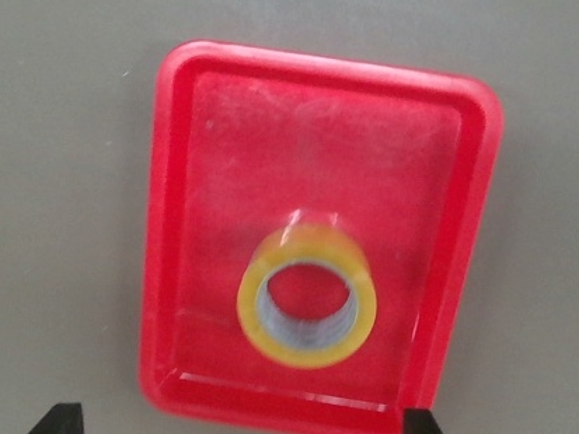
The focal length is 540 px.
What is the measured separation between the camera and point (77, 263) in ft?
1.613

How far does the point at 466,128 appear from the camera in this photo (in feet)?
1.396

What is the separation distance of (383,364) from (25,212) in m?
0.352

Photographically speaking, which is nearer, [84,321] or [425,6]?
[425,6]

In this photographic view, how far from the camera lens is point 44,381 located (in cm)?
53.0

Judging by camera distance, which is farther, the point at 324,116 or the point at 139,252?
the point at 139,252

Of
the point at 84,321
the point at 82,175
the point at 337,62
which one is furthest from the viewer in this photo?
the point at 84,321

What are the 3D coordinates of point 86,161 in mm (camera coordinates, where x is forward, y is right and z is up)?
(464, -175, 48)

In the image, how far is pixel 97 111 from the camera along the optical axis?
1.478ft

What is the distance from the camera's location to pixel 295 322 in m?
0.484

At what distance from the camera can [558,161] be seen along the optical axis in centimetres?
43.7

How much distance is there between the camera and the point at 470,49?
1.369ft

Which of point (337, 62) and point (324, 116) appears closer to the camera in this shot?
point (337, 62)

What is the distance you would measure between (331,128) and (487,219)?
15.1cm

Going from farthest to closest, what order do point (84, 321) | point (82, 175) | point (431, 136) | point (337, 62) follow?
1. point (84, 321)
2. point (82, 175)
3. point (431, 136)
4. point (337, 62)

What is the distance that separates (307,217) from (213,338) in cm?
14.6

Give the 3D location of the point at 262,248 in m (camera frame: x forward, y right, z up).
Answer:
(0.448, -0.022, -0.026)

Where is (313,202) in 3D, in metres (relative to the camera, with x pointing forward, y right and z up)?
(0.460, 0.020, 0.012)

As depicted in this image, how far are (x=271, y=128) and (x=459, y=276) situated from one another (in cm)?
19.6

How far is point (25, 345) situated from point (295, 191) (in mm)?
305

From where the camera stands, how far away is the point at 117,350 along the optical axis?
1.689 feet

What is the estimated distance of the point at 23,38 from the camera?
1.437 feet

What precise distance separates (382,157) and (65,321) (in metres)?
0.330
